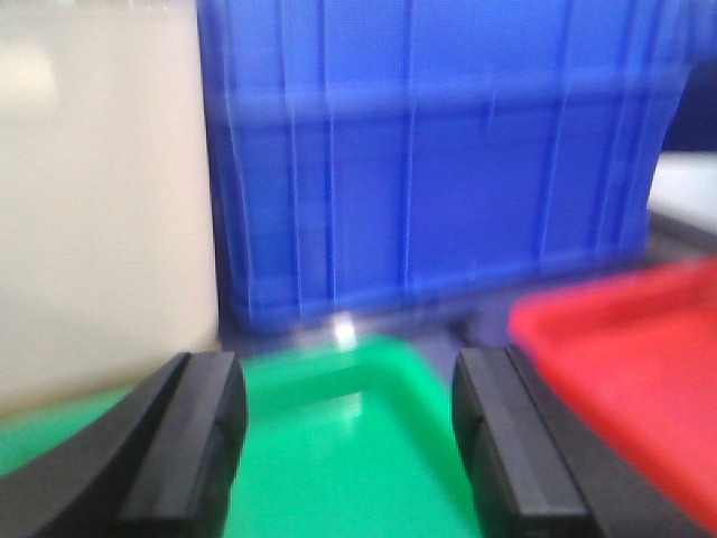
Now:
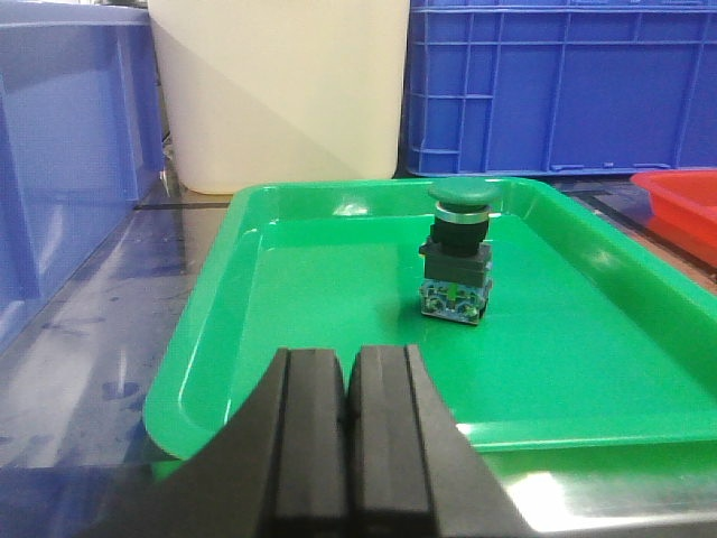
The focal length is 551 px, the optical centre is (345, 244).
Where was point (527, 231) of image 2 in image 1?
[399, 438]
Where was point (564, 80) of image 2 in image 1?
[413, 187]
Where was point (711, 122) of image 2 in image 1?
[572, 212]
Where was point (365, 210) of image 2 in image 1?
hidden
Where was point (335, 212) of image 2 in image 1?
hidden
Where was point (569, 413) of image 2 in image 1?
out of view
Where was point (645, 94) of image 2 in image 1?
[503, 192]
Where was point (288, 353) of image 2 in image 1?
on the gripper
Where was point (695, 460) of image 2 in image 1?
out of view
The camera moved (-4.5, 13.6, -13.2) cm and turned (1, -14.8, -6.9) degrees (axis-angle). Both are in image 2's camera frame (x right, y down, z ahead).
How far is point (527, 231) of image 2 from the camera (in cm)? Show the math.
Same point in image 1: (399, 438)
Lens distortion: small
Corrected for the turn = (399, 438) rotated by (-1, 14.8, 6.9) degrees = (524, 474)
Parallax in y = 474 - 231 = 243 px
Pixels from centre = 474 - 244 = 230 px
Depth = (focal length · move down - pixels from centre · move ahead) / parallax = (551 · 13.6 - 230 · (-13.2)) / 243 = (7493.6 - (-3036)) / 243 = 10529.6 / 243 = 43.3 cm
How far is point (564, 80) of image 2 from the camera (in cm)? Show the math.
Same point in image 1: (413, 187)
Lens distortion: small
Corrected for the turn = (413, 187) rotated by (-1, 14.8, 6.9) degrees = (572, 211)
Parallax in y = 211 - 80 = 131 px
Pixels from centre = 211 - 244 = -33 px
Depth = (focal length · move down - pixels from centre · move ahead) / parallax = (551 · 13.6 - (-33) · (-13.2)) / 131 = (7493.6 - 435.6) / 131 = 7058 / 131 = 53.9 cm
